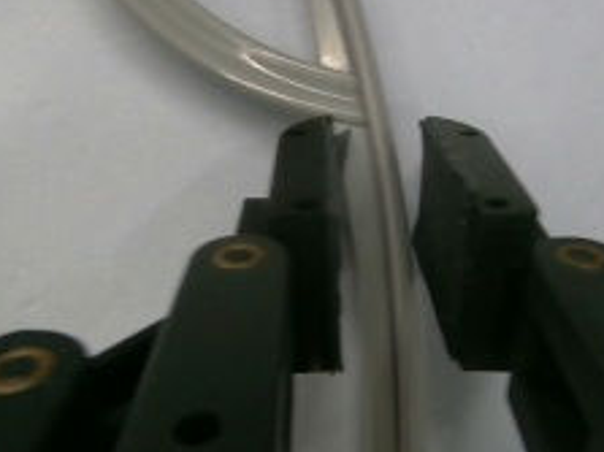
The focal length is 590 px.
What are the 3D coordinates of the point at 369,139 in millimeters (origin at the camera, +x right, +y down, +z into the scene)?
(12, -15, 102)

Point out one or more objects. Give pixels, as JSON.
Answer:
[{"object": "thin hanger bar", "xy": [177, 14]}]

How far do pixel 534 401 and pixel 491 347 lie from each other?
0.42 inches

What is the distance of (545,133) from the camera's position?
11.3 cm

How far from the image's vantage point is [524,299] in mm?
72

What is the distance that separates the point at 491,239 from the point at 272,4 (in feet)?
0.24

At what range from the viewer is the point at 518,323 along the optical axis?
0.07m

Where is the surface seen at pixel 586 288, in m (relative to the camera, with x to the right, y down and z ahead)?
(0.032, 0.007, 0.064)

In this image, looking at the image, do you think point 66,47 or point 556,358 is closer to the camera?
point 556,358

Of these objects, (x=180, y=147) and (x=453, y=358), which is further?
(x=180, y=147)

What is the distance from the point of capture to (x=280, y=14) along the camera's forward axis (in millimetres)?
118

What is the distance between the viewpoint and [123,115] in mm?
115

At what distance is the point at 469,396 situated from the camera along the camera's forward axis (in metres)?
0.10

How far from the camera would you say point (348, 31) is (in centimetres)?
11.4

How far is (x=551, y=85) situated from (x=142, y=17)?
8.1cm

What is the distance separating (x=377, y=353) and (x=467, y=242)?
0.106 ft

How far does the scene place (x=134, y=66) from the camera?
0.12 metres
